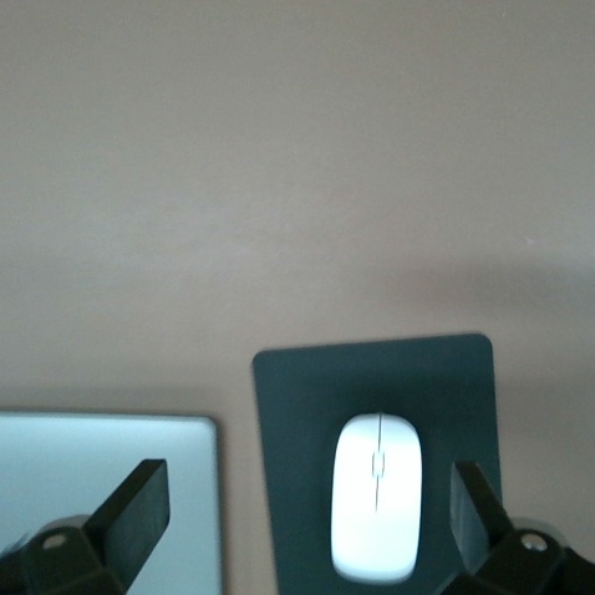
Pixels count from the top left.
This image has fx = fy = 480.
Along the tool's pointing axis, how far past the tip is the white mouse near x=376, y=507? Approx. 0.145 m
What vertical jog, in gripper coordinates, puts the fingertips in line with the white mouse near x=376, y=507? Down: 0.084 m
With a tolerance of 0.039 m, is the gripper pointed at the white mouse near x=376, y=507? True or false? False
